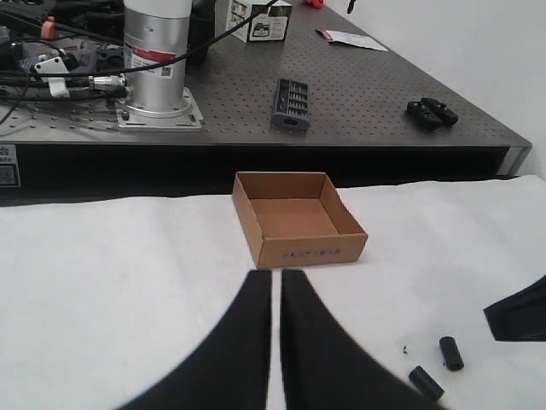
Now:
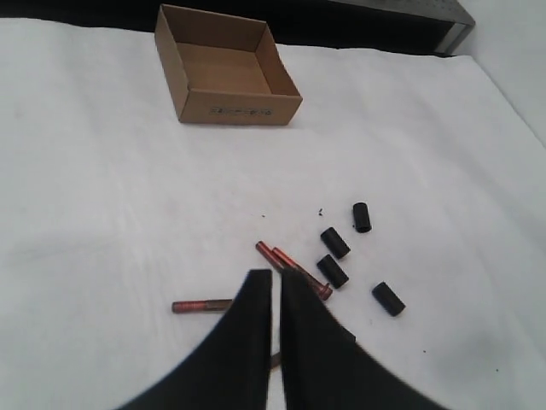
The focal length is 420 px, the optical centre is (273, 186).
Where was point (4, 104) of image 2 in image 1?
[113, 269]
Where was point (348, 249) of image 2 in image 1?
[442, 391]
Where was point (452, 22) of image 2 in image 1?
[507, 147]
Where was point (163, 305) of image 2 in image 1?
out of view
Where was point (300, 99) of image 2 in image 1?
[366, 236]
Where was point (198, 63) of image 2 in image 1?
[269, 214]
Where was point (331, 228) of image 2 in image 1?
[419, 367]
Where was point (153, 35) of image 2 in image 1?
[230, 196]
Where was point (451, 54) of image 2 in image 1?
[514, 175]
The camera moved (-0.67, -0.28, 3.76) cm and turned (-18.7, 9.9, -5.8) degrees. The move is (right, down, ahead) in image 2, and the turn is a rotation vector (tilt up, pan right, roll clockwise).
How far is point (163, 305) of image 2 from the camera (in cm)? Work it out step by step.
Same point in image 1: out of view, so can't triangulate
Estimated depth ≈ 35.9 cm
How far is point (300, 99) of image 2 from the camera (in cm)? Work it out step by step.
Same point in image 1: (366, 236)
Lens distortion: small
Without the rotation = (366, 236) rotated by (18.7, -9.9, 5.8) degrees = (294, 103)
Disparity in x = 294 - 300 = -6 px, too small to triangulate
Estimated depth ≈ 51.9 cm
